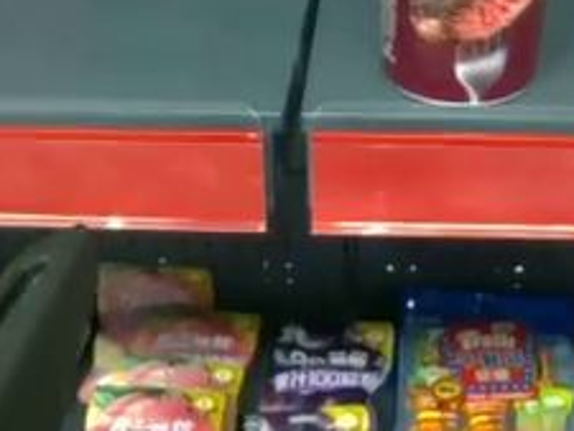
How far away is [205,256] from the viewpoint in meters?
0.814

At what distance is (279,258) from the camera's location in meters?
0.789

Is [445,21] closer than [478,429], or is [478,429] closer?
[445,21]

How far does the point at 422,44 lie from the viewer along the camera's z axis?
0.326 metres

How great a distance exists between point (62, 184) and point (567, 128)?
204 millimetres

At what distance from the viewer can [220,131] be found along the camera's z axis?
33.7cm

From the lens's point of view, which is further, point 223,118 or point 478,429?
point 478,429

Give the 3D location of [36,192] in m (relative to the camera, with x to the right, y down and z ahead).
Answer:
(-0.102, -0.008, 0.354)

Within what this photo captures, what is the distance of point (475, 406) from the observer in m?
0.673

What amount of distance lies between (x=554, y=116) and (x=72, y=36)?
22.3cm

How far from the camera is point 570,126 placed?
31.9cm

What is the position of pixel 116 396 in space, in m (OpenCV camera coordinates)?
(-0.146, 0.158, 0.721)

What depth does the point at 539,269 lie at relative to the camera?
0.757 m

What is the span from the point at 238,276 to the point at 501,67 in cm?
51.9

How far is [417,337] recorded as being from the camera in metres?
0.731

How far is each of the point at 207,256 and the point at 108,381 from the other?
0.499ft

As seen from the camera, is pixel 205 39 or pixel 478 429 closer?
pixel 205 39
